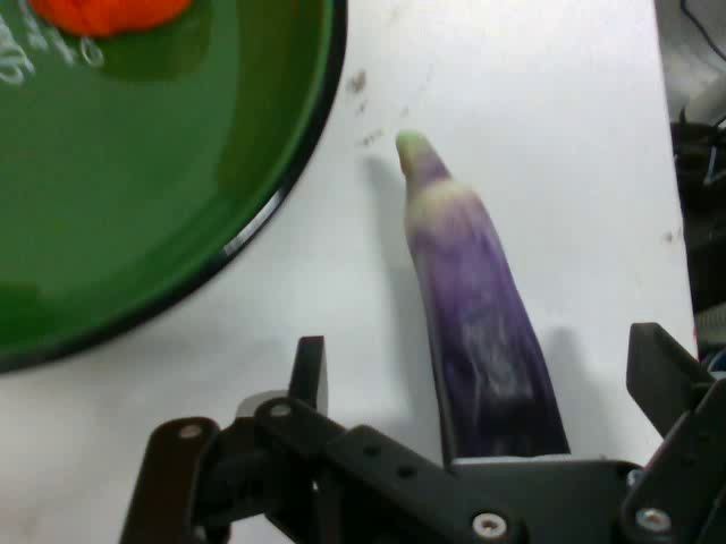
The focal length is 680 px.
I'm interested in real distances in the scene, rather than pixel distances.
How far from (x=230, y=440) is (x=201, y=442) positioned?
0.01 m

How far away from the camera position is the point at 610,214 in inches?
10.72

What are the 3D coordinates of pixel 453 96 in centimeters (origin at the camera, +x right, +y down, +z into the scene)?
(3.6, -7.1, 27.9)

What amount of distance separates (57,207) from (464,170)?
0.15 m

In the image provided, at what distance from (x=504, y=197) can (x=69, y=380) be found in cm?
17.4

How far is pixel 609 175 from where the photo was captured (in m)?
0.28

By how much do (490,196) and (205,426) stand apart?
0.17m

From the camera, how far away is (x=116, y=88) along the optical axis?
24.4 centimetres

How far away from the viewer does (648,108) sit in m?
0.28

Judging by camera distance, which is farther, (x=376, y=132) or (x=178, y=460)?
(x=376, y=132)

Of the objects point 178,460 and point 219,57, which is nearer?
point 178,460

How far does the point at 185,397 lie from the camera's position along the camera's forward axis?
0.793ft

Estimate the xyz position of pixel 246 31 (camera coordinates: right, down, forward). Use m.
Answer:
(-0.042, -0.086, 0.247)

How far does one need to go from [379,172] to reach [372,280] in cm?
4.4

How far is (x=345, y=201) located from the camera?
264mm

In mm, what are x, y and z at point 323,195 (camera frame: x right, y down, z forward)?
(-15, -29, 264)

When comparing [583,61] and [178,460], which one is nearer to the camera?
[178,460]

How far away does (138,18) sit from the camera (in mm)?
237

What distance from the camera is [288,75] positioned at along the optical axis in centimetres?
23.3

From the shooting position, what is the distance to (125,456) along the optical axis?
0.24 m
